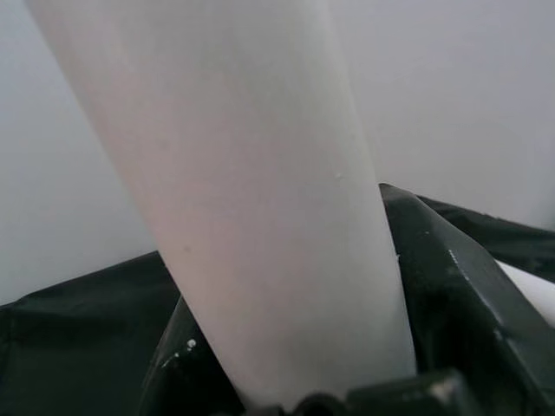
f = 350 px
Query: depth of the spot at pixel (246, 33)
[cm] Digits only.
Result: 5.6
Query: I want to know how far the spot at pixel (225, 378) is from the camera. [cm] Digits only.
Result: 6.2
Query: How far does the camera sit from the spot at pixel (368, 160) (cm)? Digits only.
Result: 6.1
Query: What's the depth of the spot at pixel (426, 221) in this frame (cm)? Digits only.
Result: 6.6
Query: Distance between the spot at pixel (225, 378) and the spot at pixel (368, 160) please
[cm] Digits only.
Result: 4.6
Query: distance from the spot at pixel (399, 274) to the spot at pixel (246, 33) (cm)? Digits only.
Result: 4.8
